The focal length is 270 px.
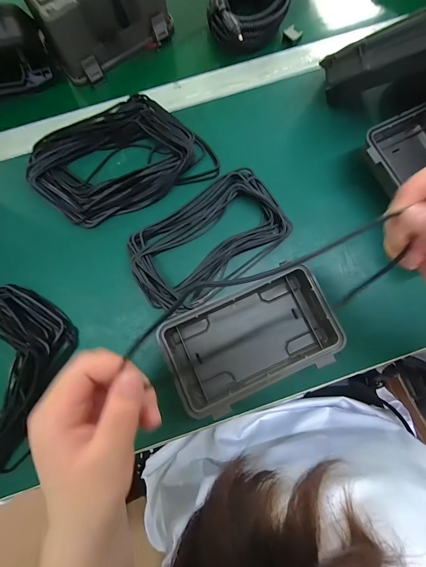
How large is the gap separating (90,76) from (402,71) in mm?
422

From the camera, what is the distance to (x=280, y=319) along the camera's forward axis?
302 mm

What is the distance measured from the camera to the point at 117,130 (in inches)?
14.07

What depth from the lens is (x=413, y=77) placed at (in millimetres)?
354

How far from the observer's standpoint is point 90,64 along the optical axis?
1.165 feet

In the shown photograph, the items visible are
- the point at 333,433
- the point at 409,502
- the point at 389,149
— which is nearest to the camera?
the point at 409,502

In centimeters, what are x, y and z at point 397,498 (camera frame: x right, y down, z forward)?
(13.6, 15.9, 19.8)

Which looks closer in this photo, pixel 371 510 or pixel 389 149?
pixel 371 510

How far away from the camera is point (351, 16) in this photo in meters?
1.04

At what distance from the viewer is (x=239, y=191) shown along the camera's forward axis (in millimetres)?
333

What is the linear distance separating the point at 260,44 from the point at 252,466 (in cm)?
53.6

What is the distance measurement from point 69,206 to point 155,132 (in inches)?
5.60

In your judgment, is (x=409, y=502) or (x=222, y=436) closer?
(x=409, y=502)

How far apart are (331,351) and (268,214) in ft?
0.57

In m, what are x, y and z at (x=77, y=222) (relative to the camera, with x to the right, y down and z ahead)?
(-0.168, -0.076, 0.334)

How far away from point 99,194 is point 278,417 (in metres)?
0.38

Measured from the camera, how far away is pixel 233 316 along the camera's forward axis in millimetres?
305

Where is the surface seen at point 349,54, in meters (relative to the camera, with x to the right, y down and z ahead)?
(0.151, -0.254, 0.296)

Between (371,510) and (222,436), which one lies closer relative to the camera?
(371,510)

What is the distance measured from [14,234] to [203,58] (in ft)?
1.37

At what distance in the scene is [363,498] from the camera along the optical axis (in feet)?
0.67

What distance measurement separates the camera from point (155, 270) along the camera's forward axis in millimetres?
317

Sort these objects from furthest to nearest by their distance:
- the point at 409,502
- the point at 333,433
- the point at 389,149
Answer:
the point at 389,149 → the point at 333,433 → the point at 409,502
